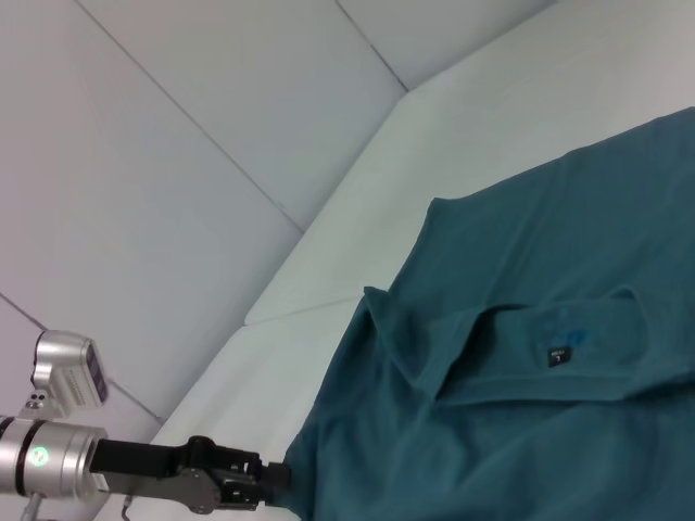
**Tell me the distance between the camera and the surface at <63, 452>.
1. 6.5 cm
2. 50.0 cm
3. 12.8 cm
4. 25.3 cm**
2

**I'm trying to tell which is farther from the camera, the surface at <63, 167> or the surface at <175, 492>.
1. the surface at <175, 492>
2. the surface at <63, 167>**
2

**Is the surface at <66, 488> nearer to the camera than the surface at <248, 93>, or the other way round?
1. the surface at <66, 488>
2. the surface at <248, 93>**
1

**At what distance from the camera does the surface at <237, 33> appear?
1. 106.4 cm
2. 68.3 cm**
1

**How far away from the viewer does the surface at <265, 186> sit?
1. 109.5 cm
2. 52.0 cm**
1

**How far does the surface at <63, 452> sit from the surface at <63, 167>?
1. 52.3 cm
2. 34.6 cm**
1

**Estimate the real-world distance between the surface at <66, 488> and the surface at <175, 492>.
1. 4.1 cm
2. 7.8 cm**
2

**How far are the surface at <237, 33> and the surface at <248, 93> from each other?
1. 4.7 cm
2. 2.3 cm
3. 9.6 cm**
3

